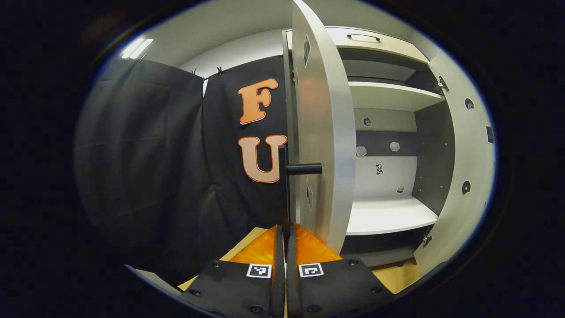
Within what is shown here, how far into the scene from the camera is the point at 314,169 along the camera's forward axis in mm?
112

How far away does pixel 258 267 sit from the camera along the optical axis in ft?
0.204
